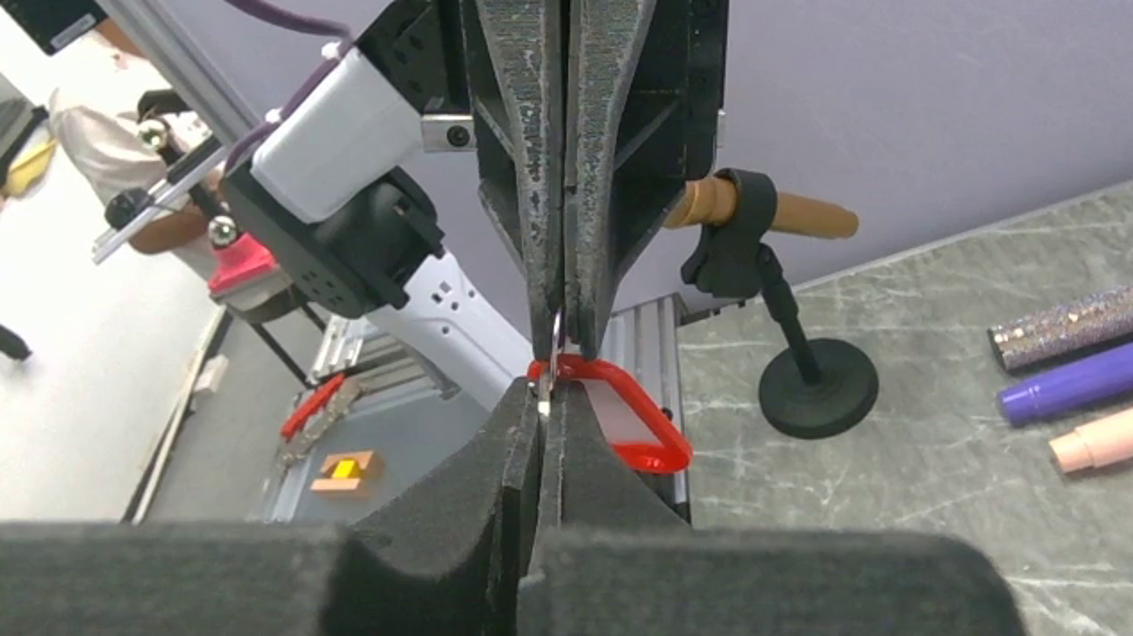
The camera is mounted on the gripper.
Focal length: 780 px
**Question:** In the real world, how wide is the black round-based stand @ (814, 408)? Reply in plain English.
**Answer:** Around 11 centimeters across.

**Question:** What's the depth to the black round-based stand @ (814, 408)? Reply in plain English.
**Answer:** The depth is 71 centimeters.

